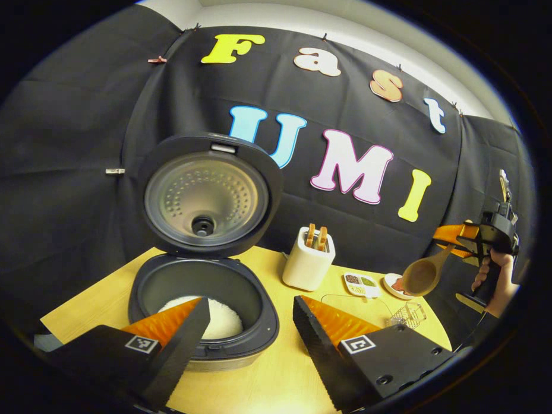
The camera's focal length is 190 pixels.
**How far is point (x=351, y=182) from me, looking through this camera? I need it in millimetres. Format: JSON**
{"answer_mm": 747}

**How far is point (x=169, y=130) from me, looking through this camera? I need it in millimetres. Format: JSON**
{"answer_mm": 715}

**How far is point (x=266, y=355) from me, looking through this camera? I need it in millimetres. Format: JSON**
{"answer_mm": 268}

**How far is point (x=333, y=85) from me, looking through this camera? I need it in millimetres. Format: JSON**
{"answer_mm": 670}

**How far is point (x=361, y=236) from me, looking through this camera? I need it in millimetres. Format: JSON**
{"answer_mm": 779}

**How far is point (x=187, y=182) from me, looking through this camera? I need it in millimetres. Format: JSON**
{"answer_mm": 257}

